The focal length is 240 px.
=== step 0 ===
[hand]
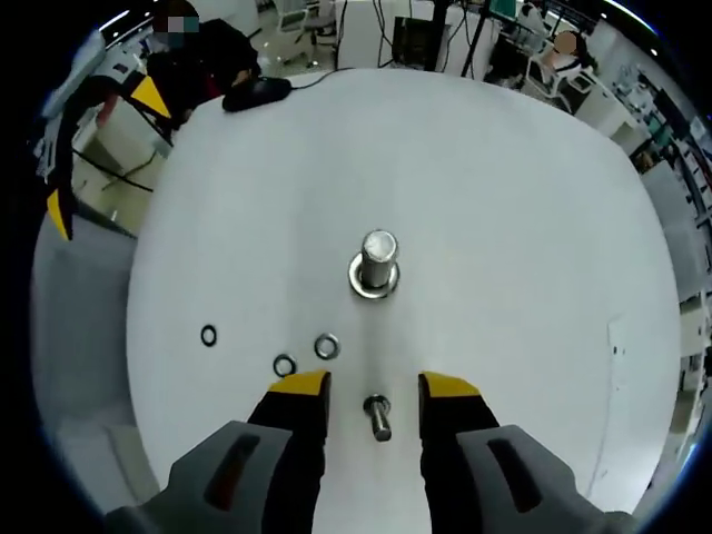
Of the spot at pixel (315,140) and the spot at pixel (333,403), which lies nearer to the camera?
The spot at pixel (333,403)
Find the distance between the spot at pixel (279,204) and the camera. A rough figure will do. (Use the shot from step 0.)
8 inches
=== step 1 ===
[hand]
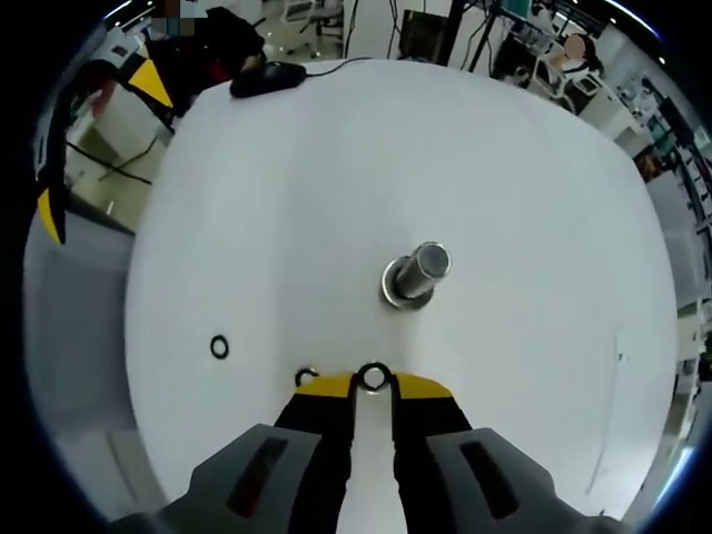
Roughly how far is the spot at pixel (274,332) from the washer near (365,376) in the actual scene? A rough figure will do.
3 inches
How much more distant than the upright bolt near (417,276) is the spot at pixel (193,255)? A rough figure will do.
2 inches
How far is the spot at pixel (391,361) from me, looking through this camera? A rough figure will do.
6 inches
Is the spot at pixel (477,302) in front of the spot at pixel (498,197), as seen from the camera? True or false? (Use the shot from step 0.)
True
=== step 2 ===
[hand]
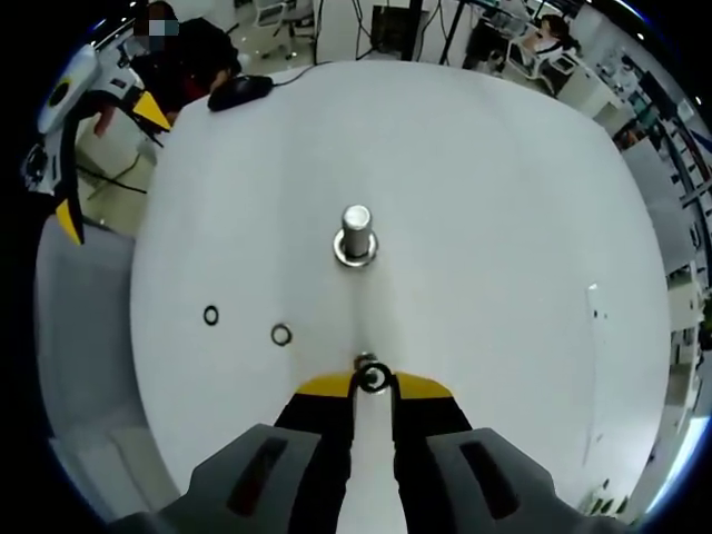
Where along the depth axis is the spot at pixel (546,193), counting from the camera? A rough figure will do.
9 inches
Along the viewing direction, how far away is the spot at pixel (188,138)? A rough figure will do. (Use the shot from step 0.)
9 inches
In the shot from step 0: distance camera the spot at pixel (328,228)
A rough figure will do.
7 inches
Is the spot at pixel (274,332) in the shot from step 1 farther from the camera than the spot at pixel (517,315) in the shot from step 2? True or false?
False
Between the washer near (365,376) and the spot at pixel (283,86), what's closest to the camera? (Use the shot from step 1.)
The washer near (365,376)
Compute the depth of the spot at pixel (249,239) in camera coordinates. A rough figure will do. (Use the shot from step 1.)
7 inches
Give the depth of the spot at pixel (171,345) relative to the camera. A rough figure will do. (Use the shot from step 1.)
6 inches
